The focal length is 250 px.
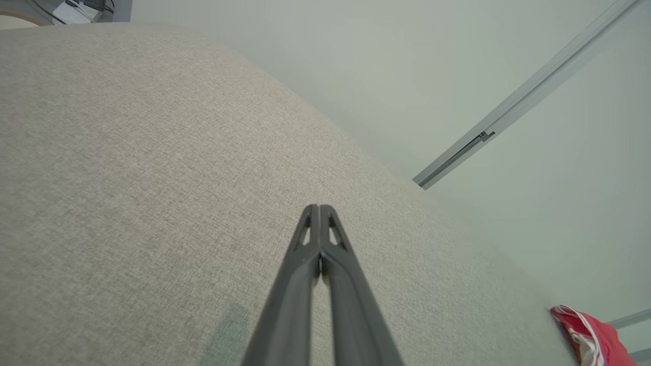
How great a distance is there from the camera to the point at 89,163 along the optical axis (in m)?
0.153

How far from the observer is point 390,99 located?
1.549ft

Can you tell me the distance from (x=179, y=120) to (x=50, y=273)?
0.140 metres

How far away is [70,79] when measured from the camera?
0.185 metres

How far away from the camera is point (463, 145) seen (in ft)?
1.523

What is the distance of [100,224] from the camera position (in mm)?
137

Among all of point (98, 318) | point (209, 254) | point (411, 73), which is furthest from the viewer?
point (411, 73)

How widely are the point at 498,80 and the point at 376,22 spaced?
0.742 ft

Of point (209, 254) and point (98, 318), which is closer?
point (98, 318)

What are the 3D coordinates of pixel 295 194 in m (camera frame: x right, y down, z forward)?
(-0.027, 0.017, 0.232)

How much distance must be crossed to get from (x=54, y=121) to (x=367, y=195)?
0.277m

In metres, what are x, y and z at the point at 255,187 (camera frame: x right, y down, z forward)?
(-0.058, 0.009, 0.211)

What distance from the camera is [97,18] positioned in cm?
70.5

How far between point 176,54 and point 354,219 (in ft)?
0.895

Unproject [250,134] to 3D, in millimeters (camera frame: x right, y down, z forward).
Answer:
(-74, -43, 252)

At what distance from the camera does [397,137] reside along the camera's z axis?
0.502 meters

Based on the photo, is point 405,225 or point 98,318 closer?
point 98,318

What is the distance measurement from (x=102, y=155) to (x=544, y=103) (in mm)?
560

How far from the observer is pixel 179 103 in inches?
8.94

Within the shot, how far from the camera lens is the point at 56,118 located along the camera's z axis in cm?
15.9

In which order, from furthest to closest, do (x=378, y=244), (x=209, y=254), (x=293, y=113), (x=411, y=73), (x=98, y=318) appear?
1. (x=411, y=73)
2. (x=293, y=113)
3. (x=378, y=244)
4. (x=209, y=254)
5. (x=98, y=318)

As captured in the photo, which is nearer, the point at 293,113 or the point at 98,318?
the point at 98,318

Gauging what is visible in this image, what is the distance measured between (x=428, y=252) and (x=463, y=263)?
0.076m
